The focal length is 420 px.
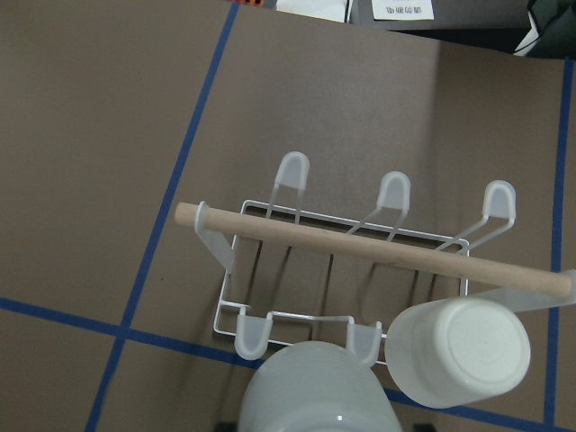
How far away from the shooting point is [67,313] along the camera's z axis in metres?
0.40

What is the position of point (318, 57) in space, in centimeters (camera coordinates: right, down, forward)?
(3.4, -18.5, 48.8)

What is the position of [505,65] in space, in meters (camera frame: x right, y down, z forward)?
(0.253, -0.175, 0.486)

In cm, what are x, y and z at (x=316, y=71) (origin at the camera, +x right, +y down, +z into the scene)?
(3.2, -16.6, 48.2)

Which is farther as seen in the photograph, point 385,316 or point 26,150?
point 26,150

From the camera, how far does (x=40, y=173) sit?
44.3 cm

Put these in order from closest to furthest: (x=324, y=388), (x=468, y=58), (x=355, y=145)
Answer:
(x=324, y=388), (x=355, y=145), (x=468, y=58)

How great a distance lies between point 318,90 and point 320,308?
244mm

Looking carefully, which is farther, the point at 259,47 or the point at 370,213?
the point at 259,47

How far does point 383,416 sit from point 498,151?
0.39 m

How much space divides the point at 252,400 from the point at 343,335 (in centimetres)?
23.8

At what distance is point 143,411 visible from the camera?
0.38 m

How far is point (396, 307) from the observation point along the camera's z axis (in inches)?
15.85

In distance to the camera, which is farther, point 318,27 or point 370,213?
point 318,27

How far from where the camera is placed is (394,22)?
54.6cm

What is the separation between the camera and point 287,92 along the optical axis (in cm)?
47.4

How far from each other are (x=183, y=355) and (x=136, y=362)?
4.4cm

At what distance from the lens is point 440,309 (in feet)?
0.83

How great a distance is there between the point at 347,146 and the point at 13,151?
0.36 m

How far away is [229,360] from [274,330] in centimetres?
5.0

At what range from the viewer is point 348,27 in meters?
0.50

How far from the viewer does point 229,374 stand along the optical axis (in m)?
0.39

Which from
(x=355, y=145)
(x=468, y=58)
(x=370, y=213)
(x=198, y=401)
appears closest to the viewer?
(x=198, y=401)
